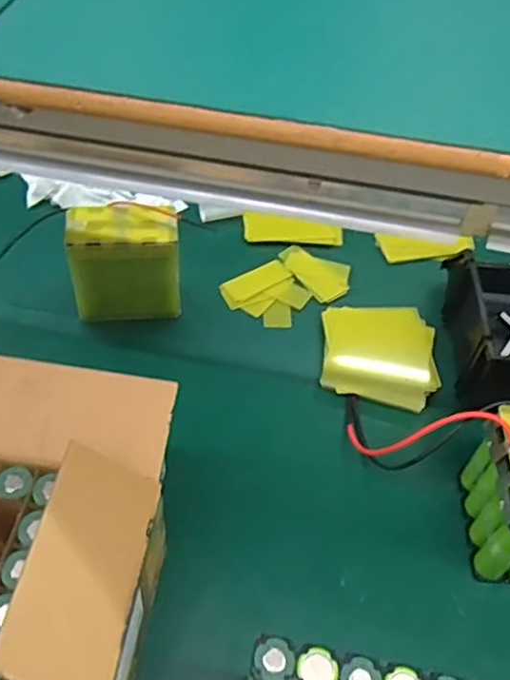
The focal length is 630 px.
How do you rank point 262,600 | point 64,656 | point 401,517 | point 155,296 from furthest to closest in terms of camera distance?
point 155,296 → point 401,517 → point 262,600 → point 64,656

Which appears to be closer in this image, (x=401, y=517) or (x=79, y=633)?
(x=79, y=633)

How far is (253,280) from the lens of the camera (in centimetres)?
92.4

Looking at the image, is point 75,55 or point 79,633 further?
point 75,55

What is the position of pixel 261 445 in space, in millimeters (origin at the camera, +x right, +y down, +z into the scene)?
(7, 127, 755)

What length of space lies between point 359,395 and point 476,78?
1.281 feet

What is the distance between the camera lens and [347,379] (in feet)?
2.663

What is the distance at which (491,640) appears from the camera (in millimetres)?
631

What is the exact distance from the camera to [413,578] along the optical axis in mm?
670

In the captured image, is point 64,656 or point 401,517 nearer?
point 64,656

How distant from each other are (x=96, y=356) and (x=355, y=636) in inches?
18.05

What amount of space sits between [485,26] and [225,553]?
0.613 metres

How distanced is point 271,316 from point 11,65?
1.446 ft

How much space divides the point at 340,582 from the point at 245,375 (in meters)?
0.284

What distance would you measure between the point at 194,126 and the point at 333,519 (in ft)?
1.525

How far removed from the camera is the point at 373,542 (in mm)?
696

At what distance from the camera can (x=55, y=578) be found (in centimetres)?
45.6

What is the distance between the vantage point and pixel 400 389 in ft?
2.646

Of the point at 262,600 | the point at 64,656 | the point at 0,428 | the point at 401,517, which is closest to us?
the point at 64,656

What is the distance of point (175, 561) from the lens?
25.39 inches

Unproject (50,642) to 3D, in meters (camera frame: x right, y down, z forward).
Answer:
(-0.144, 0.213, 0.436)

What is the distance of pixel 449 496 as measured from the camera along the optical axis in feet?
2.400

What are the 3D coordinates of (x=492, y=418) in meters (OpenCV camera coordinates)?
(0.241, 0.080, 0.641)
